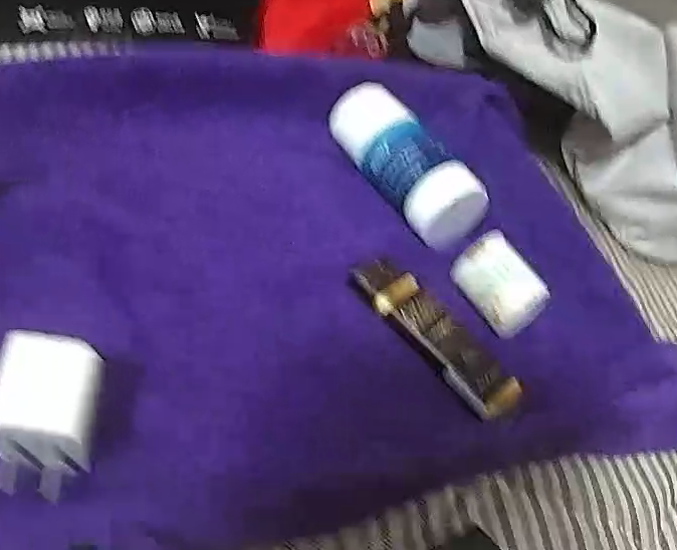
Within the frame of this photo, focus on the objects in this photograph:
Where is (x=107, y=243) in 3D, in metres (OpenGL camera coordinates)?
(-0.086, 0.014, -0.221)

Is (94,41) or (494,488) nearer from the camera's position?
(494,488)

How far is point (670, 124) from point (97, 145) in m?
0.289

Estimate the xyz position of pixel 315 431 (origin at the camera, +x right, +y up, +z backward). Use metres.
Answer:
(-0.007, -0.051, -0.196)

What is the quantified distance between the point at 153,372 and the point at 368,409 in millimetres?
74

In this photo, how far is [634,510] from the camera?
21.8 cm

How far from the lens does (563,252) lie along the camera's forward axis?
0.903 ft

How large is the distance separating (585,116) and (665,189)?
6.4 cm

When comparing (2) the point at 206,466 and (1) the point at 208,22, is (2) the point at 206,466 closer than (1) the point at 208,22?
Yes

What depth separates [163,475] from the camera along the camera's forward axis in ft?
0.555

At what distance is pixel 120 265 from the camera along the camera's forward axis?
216 millimetres

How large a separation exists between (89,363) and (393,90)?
22.2 cm

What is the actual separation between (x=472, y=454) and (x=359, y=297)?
8.6 centimetres

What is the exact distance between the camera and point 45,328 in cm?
18.9

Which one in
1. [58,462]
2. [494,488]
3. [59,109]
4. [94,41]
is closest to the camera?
[58,462]

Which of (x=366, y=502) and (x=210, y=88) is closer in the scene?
(x=366, y=502)

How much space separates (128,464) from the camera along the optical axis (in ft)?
0.550

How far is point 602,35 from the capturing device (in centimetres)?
27.7

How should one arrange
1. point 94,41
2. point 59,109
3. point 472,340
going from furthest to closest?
point 94,41, point 59,109, point 472,340

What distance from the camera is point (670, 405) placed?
0.707 feet

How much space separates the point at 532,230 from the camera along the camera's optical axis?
0.291m

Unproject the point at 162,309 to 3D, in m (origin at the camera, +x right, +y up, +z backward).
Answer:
(-0.061, -0.011, -0.209)

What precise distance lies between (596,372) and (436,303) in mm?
77
